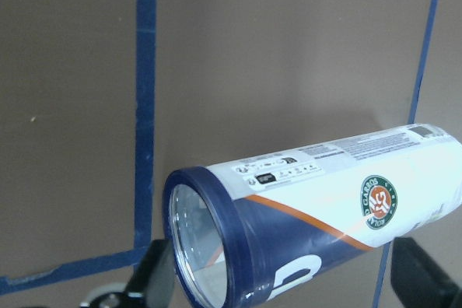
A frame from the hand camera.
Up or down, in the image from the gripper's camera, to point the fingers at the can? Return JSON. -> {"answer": "up"}
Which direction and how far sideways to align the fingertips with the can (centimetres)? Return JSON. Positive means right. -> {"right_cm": -1.0}
